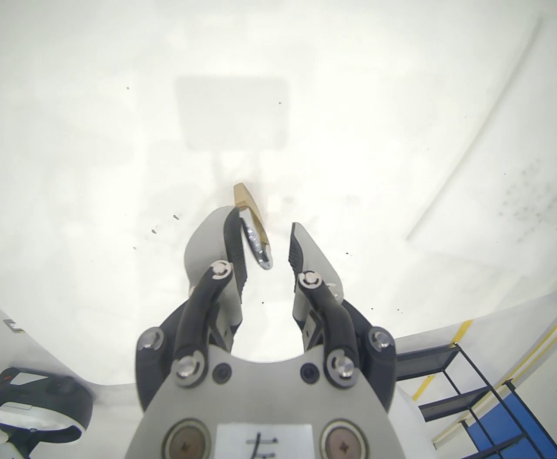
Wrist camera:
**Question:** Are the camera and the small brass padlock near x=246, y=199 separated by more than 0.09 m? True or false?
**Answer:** true

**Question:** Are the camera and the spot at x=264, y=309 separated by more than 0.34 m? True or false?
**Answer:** false

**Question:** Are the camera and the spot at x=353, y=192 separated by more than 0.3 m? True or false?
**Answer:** false

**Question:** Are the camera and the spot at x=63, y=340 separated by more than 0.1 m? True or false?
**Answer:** true

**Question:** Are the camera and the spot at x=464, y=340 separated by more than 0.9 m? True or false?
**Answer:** true

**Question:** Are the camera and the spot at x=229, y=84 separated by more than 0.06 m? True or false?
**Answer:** true

